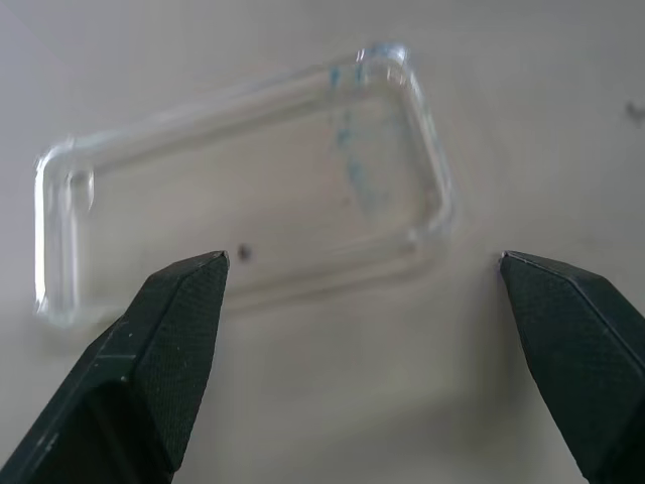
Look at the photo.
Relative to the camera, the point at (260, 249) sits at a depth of 0.110 metres.
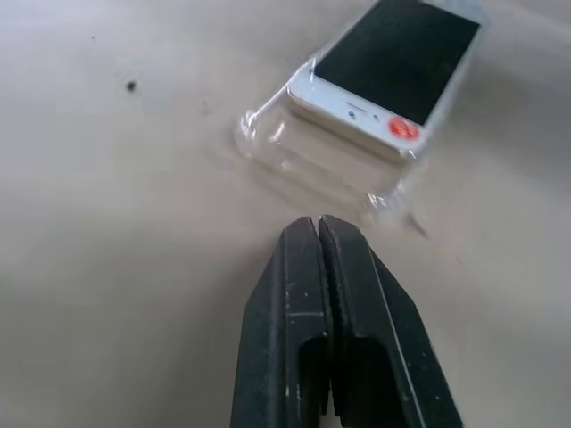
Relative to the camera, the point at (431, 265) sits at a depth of 0.102 metres.
